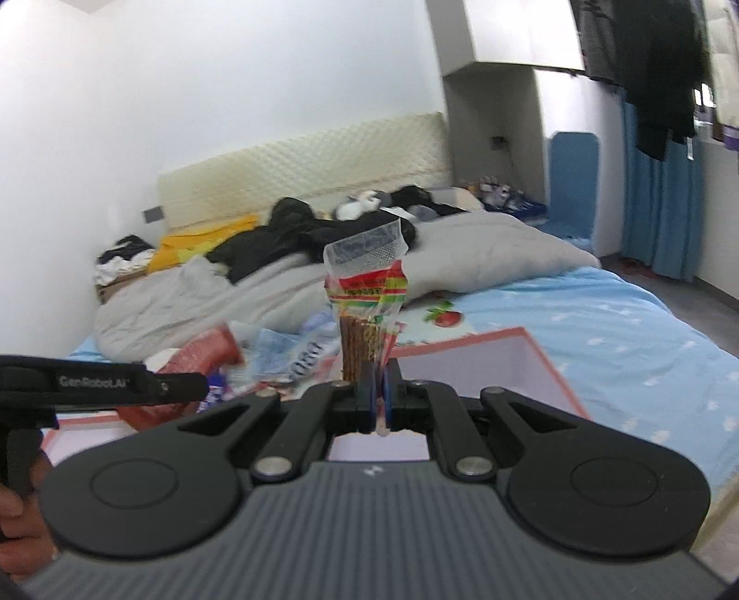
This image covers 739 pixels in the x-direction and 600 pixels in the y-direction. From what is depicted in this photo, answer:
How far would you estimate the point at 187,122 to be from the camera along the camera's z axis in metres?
1.736

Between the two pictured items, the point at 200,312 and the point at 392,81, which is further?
the point at 392,81

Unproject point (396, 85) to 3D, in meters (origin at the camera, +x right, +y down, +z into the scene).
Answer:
(0.130, -1.223, 1.834)

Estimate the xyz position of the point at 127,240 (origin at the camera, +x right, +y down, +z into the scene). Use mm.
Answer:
(-1663, -310, 1859)

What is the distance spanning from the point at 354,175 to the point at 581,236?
1.299 metres

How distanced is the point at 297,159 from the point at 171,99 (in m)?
0.984

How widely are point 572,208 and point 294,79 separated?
1737 millimetres

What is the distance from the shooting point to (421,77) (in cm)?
183.0

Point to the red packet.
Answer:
(199, 365)

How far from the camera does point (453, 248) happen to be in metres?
0.910

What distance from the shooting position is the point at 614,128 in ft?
5.281

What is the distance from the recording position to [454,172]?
6.599 ft

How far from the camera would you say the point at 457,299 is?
0.812 metres

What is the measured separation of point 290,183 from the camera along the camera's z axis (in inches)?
74.33

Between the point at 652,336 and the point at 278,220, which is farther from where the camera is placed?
the point at 278,220

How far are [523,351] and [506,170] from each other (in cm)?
186.5

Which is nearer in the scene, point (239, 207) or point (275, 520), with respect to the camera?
point (275, 520)

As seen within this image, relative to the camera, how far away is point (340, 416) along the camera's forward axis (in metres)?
0.090
